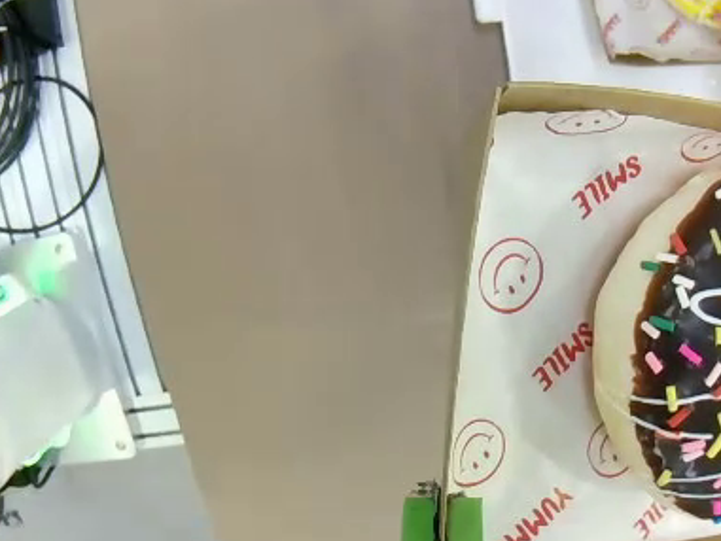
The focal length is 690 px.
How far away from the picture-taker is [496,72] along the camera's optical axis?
42.1cm

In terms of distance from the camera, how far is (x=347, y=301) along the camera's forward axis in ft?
1.538

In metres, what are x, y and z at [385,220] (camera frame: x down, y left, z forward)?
(-0.033, -0.016, 0.452)

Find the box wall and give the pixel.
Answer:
(458, 364)

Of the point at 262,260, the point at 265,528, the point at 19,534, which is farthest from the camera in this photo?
the point at 19,534

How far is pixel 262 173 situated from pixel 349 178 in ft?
0.188

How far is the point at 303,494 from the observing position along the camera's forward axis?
513 mm

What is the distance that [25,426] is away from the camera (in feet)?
1.694

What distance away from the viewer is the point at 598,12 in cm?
39.0

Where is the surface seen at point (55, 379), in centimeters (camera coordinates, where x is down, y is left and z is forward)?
(9.3, 27.9, 58.1)

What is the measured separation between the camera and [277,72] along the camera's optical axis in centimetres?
42.9

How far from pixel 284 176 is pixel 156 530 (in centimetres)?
143.7

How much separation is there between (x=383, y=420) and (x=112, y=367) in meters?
0.311

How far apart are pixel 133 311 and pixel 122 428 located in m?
0.124

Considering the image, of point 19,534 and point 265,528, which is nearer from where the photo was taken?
point 265,528

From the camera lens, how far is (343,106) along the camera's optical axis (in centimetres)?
43.3

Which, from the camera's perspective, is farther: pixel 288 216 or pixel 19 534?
pixel 19 534

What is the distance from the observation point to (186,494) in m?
1.578
